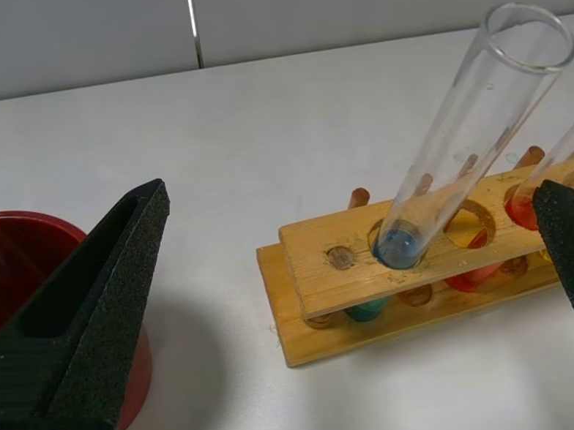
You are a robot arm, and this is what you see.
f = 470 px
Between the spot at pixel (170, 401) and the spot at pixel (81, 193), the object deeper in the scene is the spot at pixel (81, 193).
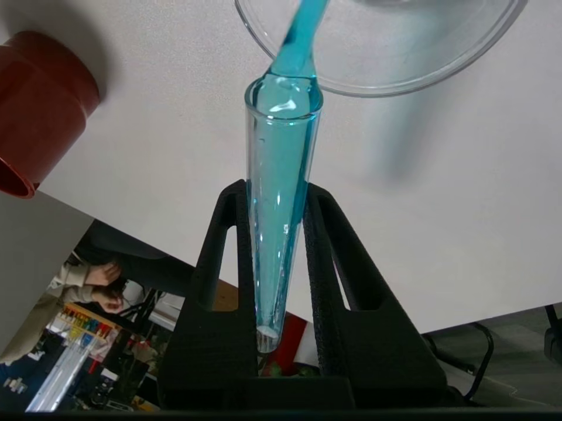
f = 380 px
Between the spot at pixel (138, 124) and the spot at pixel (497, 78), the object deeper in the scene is the spot at pixel (138, 124).
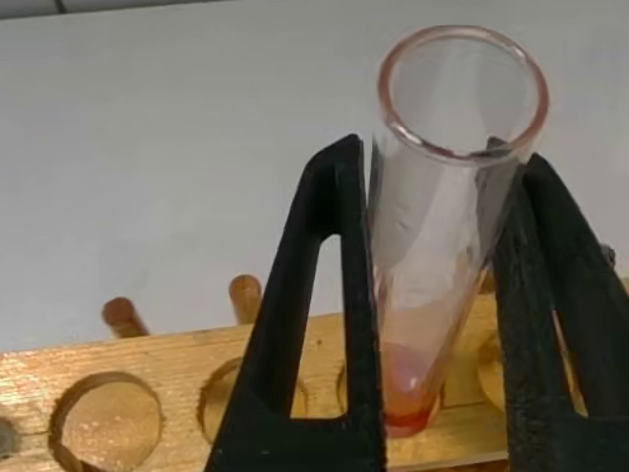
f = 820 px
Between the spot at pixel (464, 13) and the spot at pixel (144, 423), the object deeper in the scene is the spot at pixel (464, 13).
